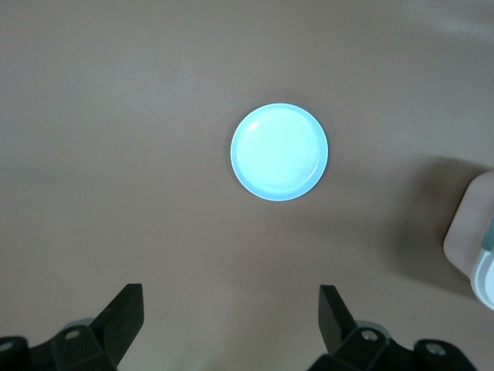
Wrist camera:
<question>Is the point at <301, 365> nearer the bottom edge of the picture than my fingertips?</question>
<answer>yes</answer>
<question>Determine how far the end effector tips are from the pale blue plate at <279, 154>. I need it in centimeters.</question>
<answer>about 44.6cm</answer>
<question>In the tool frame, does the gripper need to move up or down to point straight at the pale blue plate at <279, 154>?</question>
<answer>up</answer>
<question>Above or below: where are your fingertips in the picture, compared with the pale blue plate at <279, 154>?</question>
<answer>below</answer>
